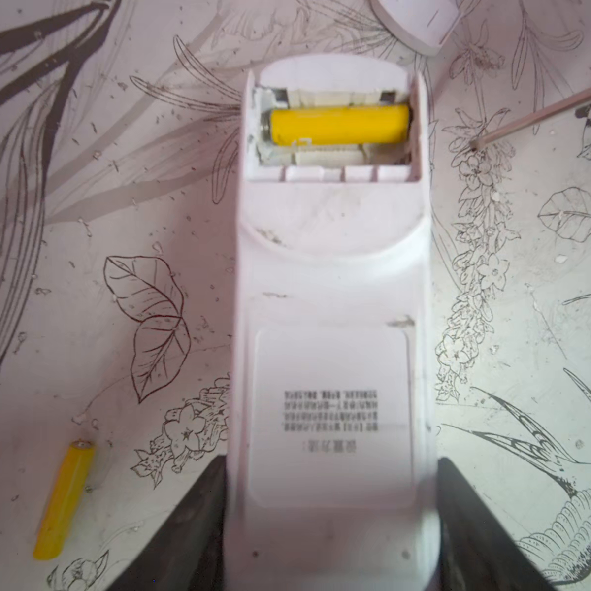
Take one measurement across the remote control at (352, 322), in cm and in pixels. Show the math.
True size ~ 5.3 cm
Opposite edges: (233, 322), (431, 322)
Apparent size = 431 - 233 = 198 px
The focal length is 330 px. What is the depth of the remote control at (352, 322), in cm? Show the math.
Depth = focal length * true size / apparent size = 330 * 5.3 / 198 = 8.8 cm
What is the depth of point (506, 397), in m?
0.19
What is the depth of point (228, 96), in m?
0.18
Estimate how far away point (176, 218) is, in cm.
16.7
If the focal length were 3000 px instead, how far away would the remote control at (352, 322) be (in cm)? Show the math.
Depth = focal length * true size / apparent size = 3000 * 5.3 / 198 = 80.3 cm
